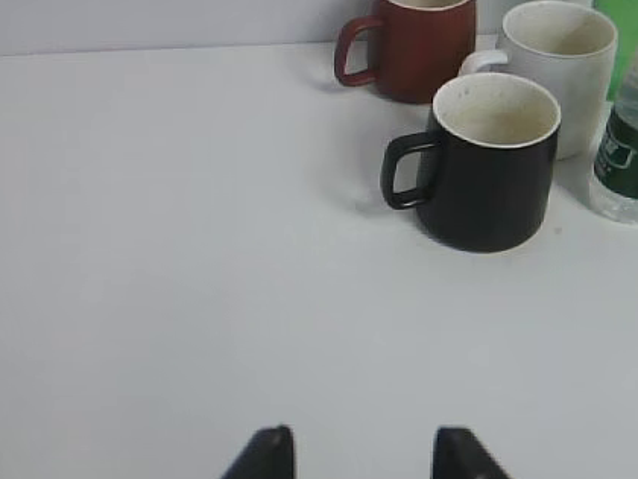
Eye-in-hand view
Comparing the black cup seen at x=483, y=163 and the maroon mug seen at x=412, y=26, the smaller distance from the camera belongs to the black cup.
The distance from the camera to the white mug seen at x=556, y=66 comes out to 51.8cm.
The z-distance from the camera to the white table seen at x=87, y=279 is 48.1cm.
